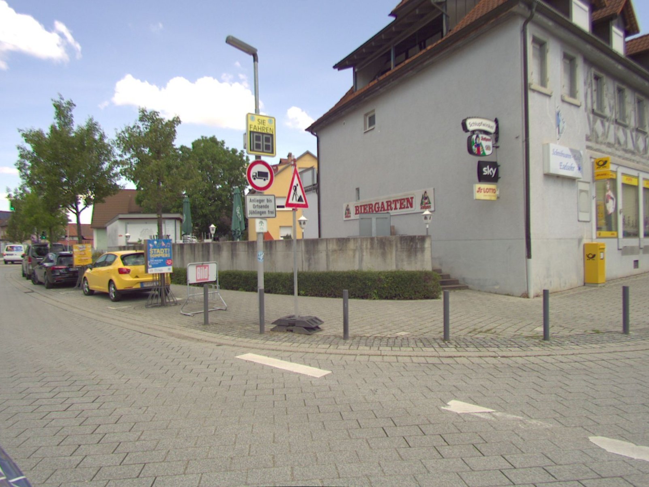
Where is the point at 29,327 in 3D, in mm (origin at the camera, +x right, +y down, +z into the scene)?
(-5947, 1645, 7870)

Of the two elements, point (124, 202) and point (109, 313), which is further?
point (124, 202)

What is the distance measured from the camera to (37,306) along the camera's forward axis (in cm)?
1119

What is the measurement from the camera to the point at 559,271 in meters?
11.8

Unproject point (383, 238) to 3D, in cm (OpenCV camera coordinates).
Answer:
(166, -14, 1160)

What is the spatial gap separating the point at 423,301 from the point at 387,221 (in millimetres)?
2721

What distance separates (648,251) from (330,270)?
1300 cm

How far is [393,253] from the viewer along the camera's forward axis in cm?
1153

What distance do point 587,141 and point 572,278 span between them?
4.40 m

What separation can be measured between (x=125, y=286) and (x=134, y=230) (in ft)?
49.0

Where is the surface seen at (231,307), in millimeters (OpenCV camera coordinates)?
(-2321, 1535, 9941)

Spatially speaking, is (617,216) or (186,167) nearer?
(186,167)

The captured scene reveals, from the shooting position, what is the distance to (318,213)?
21086 millimetres

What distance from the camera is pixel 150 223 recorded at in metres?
24.7

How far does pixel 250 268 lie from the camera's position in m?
14.2

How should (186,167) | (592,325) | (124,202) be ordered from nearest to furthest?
(592,325) → (186,167) → (124,202)

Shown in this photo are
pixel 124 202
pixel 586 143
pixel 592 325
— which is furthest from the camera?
pixel 124 202

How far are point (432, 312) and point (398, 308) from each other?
91 cm

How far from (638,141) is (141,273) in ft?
60.6

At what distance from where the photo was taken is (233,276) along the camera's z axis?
1366 centimetres

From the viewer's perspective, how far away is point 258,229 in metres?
41.6

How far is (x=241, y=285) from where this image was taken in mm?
13363

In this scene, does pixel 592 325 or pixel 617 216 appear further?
pixel 617 216
